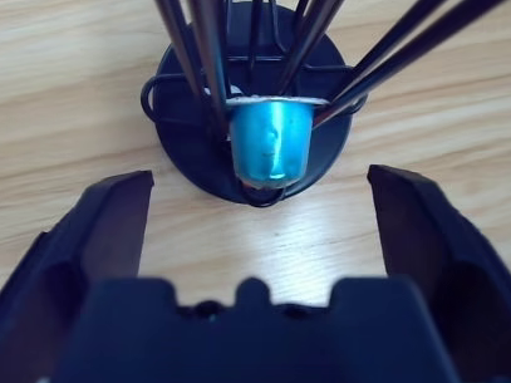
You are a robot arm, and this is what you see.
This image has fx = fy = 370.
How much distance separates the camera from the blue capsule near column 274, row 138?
Approx. 107mm
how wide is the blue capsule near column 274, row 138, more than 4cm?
Nope
